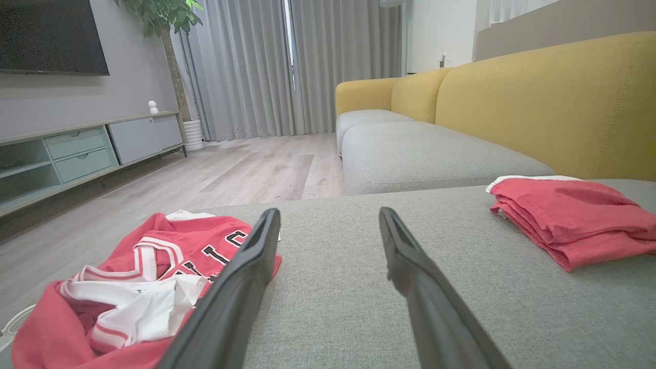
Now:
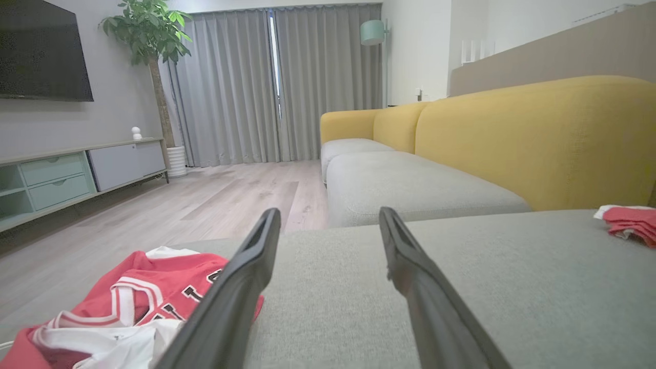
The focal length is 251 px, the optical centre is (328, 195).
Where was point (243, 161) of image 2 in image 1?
[258, 135]
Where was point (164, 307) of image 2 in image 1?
[184, 264]
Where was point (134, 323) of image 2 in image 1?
[156, 278]
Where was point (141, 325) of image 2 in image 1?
[163, 279]
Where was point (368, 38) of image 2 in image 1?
[387, 0]
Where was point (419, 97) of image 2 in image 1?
[441, 63]
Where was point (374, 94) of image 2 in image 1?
[393, 61]
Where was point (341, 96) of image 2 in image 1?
[358, 64]
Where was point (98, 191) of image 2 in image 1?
[120, 165]
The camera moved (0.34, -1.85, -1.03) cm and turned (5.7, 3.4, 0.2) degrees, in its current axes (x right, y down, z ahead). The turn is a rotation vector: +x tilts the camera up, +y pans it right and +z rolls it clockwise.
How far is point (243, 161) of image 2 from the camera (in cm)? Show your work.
Match in image 1: (258, 135)
Lens distortion: small
With the camera's turn undone = (258, 135) rotated by (-5.7, -3.4, -0.2) degrees = (243, 160)
Disparity in y = 160 - 161 = -1 px, too small to triangulate
Depth: about 380.2 cm
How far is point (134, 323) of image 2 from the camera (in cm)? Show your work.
Match in image 1: (156, 278)
Lens distortion: too large to triangulate
Depth: about 28.0 cm
